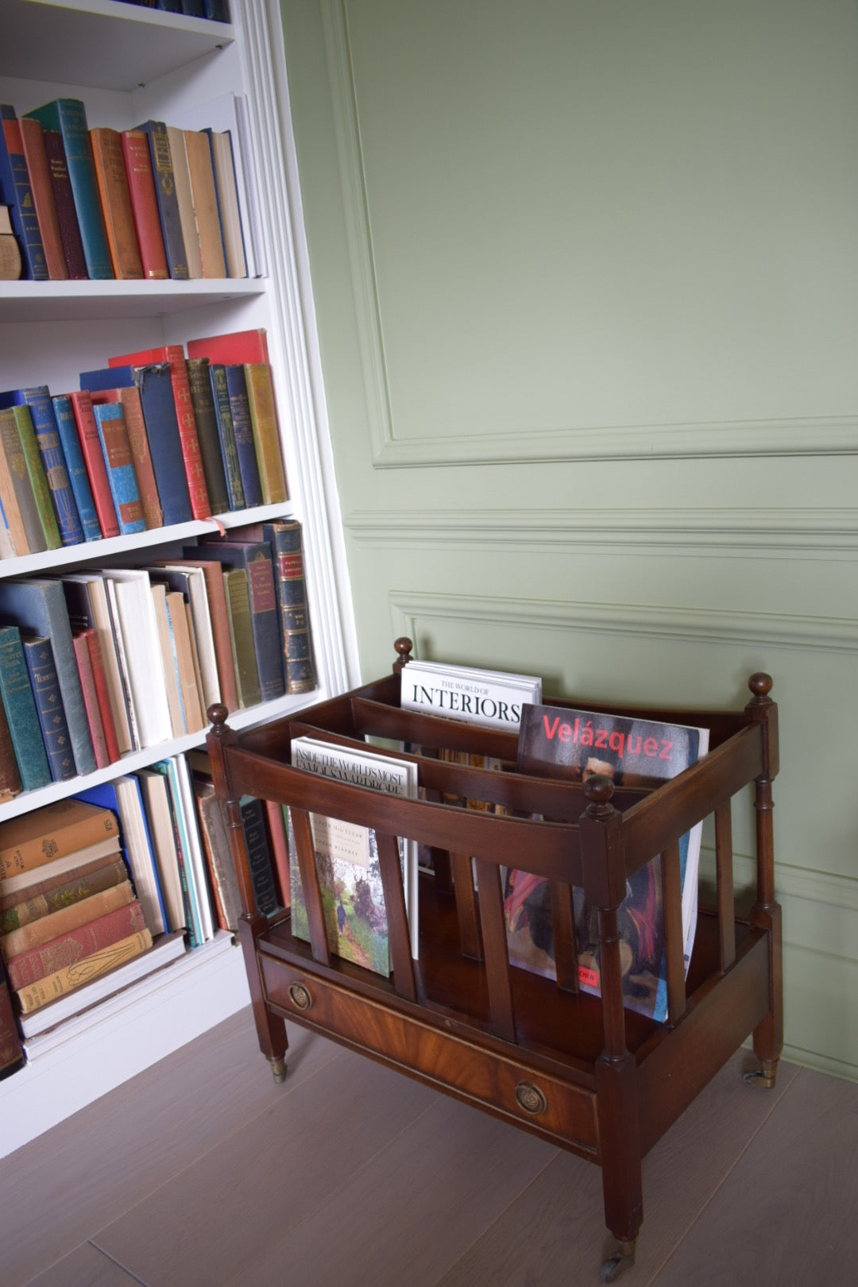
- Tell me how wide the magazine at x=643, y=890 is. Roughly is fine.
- 0.2 m
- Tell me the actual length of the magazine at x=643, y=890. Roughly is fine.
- 0.3 m
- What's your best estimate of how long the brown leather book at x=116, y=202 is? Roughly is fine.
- 0.2 m
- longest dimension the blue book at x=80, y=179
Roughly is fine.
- 0.2 m
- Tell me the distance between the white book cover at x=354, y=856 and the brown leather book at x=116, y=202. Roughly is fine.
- 0.8 m
